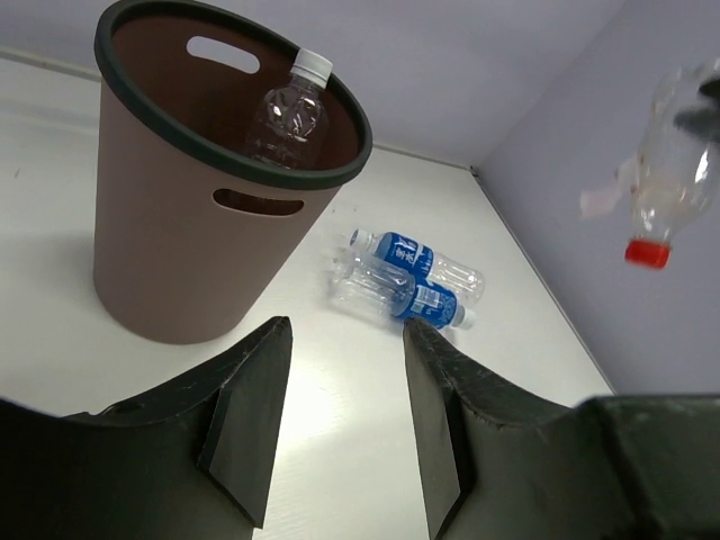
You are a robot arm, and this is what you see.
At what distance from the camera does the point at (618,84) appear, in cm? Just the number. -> 84.8
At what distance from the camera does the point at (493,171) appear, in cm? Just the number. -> 108.3
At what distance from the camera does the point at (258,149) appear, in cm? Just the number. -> 36.9
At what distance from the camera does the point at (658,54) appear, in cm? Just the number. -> 79.2
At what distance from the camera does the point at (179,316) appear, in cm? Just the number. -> 38.2
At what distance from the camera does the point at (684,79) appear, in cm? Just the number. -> 32.1
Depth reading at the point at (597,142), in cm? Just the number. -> 87.7
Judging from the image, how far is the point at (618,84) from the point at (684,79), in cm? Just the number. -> 63.0
